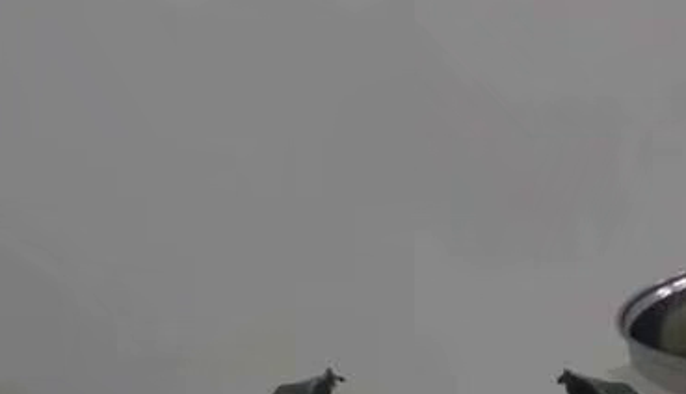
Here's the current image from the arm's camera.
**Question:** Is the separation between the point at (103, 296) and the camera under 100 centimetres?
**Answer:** yes

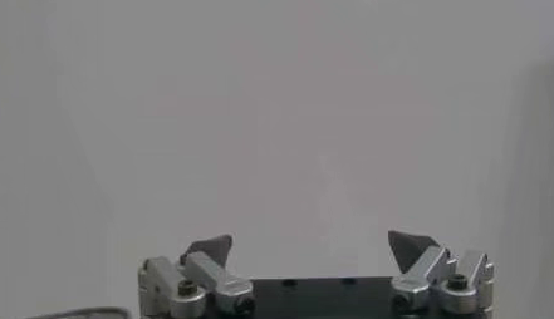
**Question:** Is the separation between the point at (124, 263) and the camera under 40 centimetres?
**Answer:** no

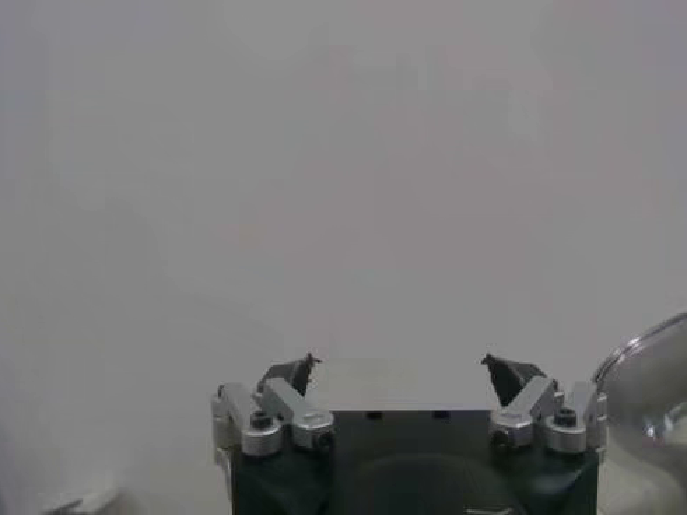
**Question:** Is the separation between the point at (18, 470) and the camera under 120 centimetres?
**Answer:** yes

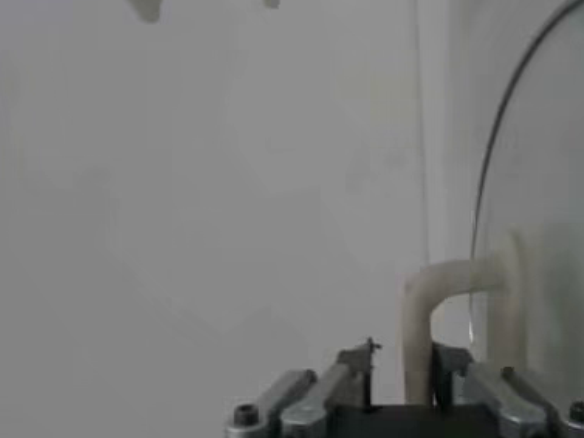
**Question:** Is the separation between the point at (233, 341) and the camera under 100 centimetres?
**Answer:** yes

